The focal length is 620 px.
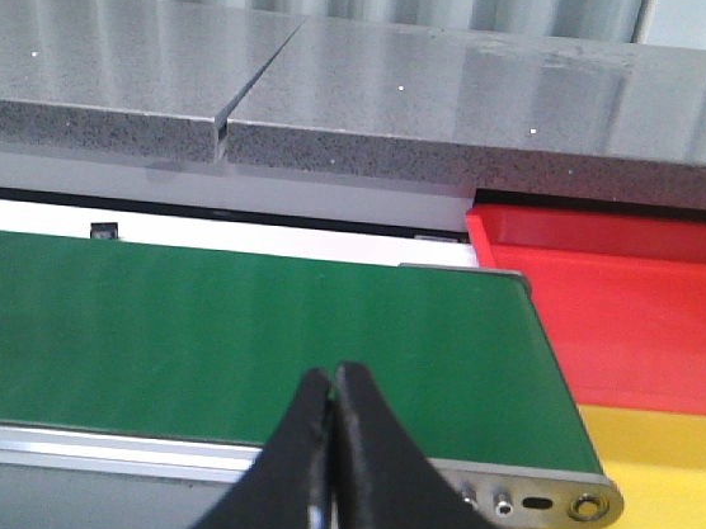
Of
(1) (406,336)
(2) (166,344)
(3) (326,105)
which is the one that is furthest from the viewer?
(3) (326,105)

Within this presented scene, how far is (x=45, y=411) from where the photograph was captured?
0.25 m

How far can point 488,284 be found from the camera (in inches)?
14.60

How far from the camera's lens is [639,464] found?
350 mm

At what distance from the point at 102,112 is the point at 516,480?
428 millimetres

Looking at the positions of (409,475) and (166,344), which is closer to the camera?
(409,475)

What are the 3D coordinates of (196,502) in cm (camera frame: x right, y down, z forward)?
(-6.5, 9.9, 26.2)

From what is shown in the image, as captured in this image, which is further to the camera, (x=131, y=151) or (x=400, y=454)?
(x=131, y=151)

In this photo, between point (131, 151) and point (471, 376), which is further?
point (131, 151)

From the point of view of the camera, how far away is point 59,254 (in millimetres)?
356

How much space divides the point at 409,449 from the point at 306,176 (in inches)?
18.76

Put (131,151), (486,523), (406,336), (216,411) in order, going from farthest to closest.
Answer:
(131,151)
(406,336)
(216,411)
(486,523)

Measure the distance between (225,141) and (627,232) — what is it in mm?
355

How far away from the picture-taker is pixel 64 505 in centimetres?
26.5

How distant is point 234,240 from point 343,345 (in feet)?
0.83

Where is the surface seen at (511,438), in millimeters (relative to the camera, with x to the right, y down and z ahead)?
(65, 71, 264)

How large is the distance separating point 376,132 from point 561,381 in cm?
28.2

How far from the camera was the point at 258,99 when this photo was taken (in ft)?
1.87

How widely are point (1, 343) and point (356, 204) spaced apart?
0.33m

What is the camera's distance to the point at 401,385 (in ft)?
0.94

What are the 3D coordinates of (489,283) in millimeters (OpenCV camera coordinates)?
(80, 11, 372)

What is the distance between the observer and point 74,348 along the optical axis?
28.7 cm

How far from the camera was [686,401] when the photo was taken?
0.35 meters
